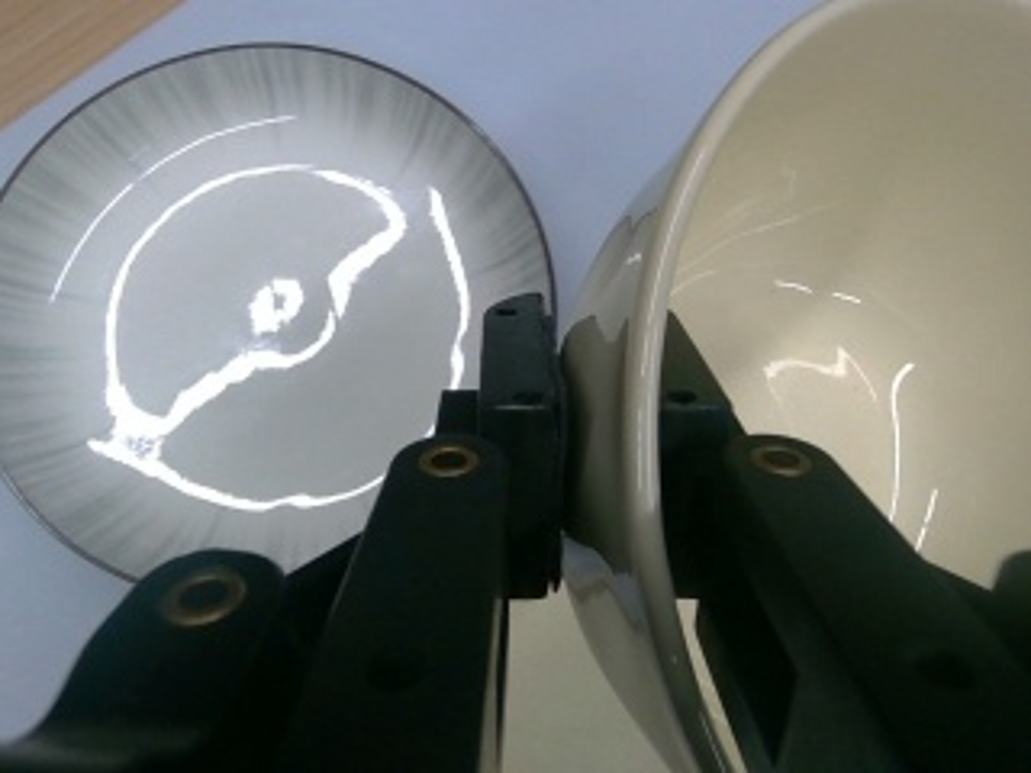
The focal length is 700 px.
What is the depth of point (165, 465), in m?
0.229
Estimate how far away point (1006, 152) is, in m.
0.131
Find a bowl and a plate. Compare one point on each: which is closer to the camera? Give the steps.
Bowl: pixel (910, 236), depth: about 15.5 cm
Plate: pixel (262, 233), depth: about 24.7 cm
Compare the depths: 15.5 < 24.7
Answer: bowl
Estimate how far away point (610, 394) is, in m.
0.083
